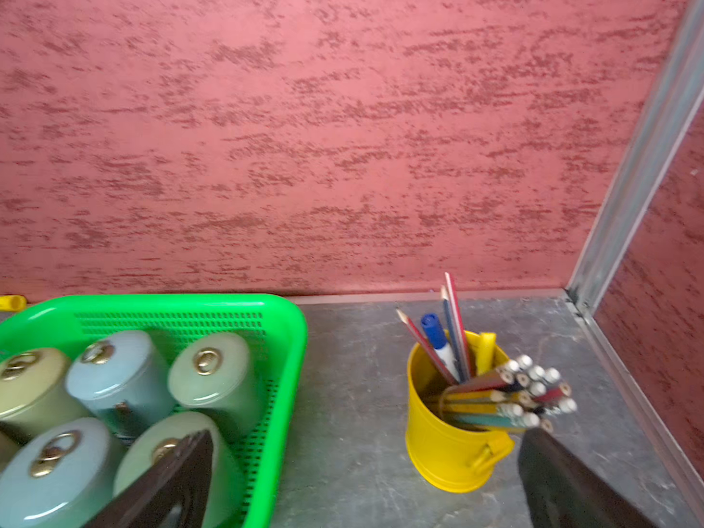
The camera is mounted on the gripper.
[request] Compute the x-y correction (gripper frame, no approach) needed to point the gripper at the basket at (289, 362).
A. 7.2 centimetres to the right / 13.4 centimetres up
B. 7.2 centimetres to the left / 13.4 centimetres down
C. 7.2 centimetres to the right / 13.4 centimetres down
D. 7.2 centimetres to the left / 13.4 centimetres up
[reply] B.
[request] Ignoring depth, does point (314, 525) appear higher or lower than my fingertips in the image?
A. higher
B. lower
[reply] B.
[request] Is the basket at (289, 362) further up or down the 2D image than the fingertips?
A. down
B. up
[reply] B.
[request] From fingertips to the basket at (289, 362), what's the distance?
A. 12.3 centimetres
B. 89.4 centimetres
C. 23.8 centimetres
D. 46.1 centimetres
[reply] C.
